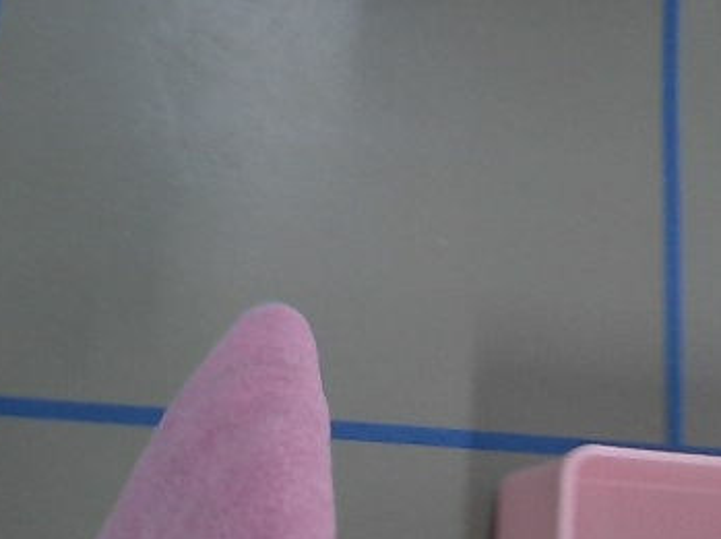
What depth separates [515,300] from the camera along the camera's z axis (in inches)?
21.39

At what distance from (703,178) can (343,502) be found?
0.289 meters

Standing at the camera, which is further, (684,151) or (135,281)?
(684,151)

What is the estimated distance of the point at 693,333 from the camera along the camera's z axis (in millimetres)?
562

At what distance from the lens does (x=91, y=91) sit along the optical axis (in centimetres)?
51.6

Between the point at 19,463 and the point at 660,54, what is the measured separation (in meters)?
0.439

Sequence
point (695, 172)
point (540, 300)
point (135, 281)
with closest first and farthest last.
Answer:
point (135, 281), point (540, 300), point (695, 172)

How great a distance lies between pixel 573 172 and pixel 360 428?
0.646ft

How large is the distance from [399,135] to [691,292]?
7.52 inches

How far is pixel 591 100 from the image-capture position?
58.1cm

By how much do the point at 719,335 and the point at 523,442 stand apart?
0.446 ft

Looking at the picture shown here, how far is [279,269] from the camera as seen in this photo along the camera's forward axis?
1.698 feet

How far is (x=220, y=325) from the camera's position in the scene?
50.4 cm

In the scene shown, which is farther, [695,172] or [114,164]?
[695,172]

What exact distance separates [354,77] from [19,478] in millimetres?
285

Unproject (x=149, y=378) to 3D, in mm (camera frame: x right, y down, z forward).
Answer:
(-110, 57, 490)

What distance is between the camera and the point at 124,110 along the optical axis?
0.518m

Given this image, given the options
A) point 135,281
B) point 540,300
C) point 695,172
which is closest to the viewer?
point 135,281

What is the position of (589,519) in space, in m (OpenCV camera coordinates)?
(0.123, 0.134, 0.523)

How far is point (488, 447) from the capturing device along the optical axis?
1.711ft

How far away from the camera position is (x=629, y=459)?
436 mm

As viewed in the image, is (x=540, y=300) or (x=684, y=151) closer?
(x=540, y=300)

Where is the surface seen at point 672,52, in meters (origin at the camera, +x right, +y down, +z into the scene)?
(0.189, -0.132, 0.600)
